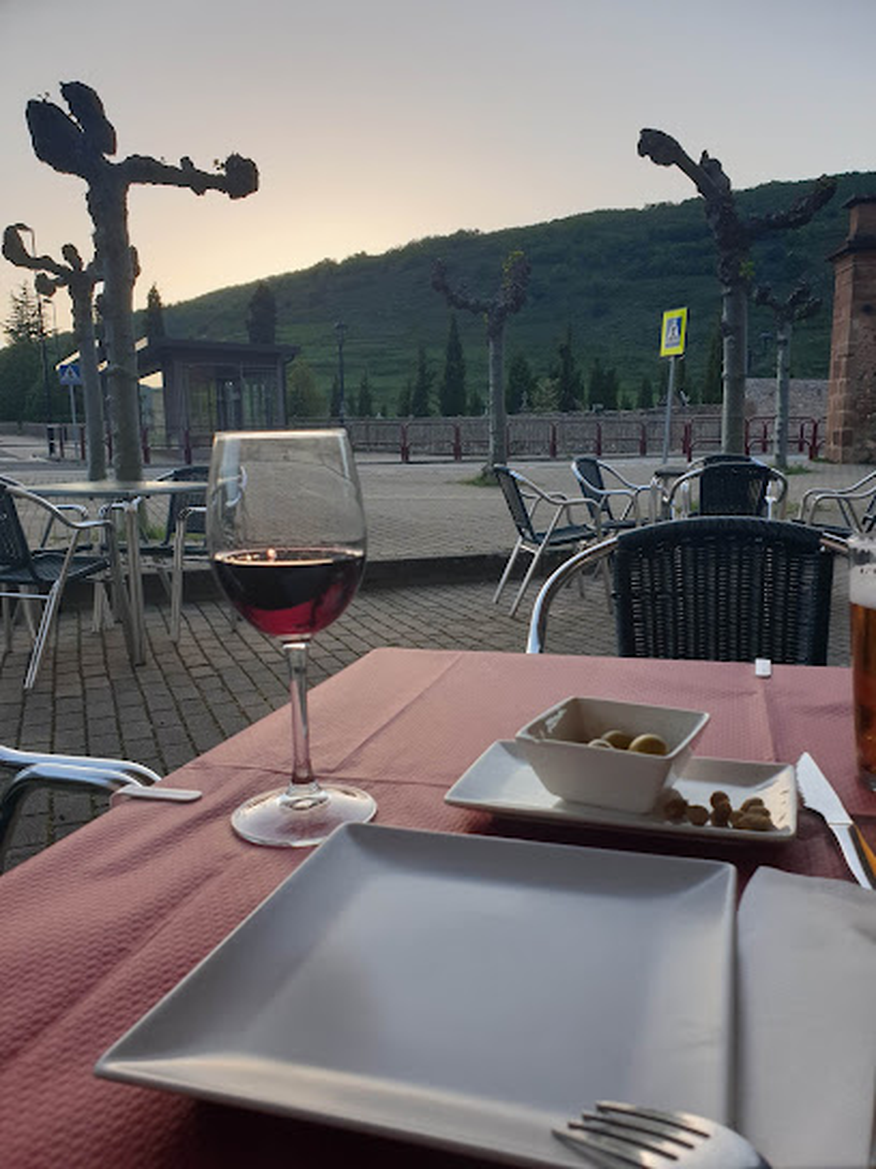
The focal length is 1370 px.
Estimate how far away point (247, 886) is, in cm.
65.1
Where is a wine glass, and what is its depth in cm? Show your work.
Pixel: (288, 589)
Endpoints: (280, 430), (305, 843)
Size in pixels = √((305 − 280)² + (843 − 430)²) = 414 px
Actual size ≈ 21.5 cm
Depth = focal length × actual size / size in pixels = 1370 × 21.5 / 414 = 71.1 cm
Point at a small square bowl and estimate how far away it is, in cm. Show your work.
Pixel: (608, 763)
Endpoints: (524, 753), (690, 748)
Size in pixels = √((690 − 524)² + (753 − 748)²) = 166 px
Actual size ≈ 8.6 cm
Depth = focal length × actual size / size in pixels = 1370 × 8.6 / 166 = 71.0 cm
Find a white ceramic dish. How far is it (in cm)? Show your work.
Pixel: (694, 783)
Endpoints: (454, 787), (793, 804)
Size in pixels = √((793 − 454)² + (804 − 787)²) = 339 px
Actual size ≈ 18.5 cm
Depth = focal length × actual size / size in pixels = 1370 × 18.5 / 339 = 74.8 cm
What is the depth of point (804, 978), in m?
0.55
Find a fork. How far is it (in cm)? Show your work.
Pixel: (655, 1139)
Endpoints: (555, 1129), (765, 1161)
Size in pixels = √((765 − 555)² + (1161 − 1129)²) = 212 px
Actual size ≈ 7.2 cm
Depth = focal length × actual size / size in pixels = 1370 × 7.2 / 212 = 46.5 cm
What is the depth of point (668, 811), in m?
0.70
